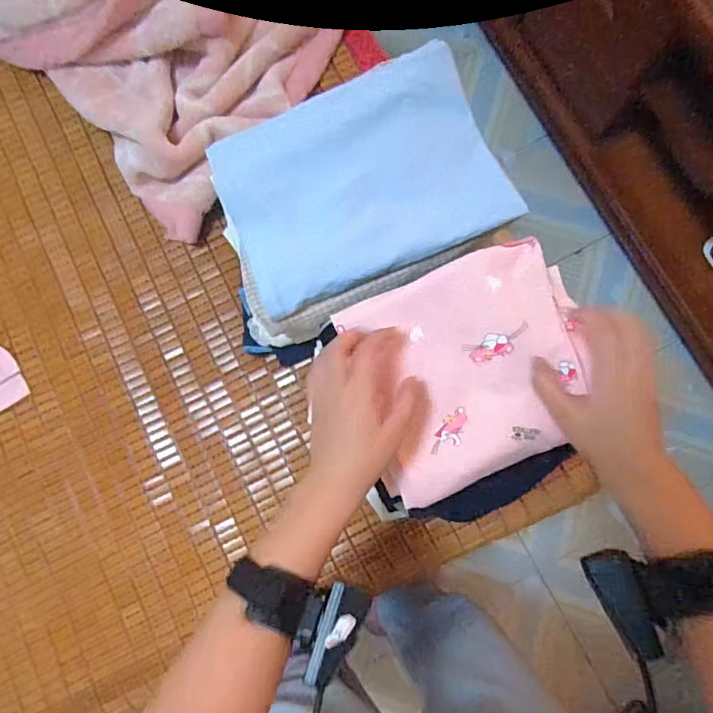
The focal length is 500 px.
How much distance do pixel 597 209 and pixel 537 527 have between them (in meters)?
0.785

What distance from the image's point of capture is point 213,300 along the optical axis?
0.741m

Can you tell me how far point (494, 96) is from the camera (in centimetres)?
135.9

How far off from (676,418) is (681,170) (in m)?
0.621

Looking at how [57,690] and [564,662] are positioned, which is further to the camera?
[564,662]

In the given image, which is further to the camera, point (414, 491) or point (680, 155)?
point (680, 155)

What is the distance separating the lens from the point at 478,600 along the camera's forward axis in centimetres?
115.9

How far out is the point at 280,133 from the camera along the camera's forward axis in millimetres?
592

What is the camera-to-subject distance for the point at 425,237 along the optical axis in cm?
57.5

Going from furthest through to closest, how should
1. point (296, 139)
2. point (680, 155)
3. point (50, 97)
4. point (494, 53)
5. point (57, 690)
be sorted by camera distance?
point (494, 53) → point (680, 155) → point (50, 97) → point (57, 690) → point (296, 139)

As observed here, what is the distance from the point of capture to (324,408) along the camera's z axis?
1.276 ft

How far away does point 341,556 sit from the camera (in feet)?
2.205

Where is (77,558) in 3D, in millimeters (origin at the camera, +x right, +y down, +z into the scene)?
(-389, 281, 696)

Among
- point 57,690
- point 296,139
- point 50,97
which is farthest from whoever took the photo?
point 50,97

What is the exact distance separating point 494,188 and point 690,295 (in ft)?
2.663

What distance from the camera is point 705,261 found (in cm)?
107.7

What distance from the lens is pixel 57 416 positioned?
0.722 meters

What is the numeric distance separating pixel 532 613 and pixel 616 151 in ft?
3.462

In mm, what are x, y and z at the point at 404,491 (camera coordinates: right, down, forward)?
(43, 122, 451)

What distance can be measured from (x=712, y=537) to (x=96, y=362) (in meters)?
0.742

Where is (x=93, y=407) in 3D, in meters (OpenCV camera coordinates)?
(-0.380, 0.073, 0.722)

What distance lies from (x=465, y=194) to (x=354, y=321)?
9.71 inches

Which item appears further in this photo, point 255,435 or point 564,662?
point 564,662
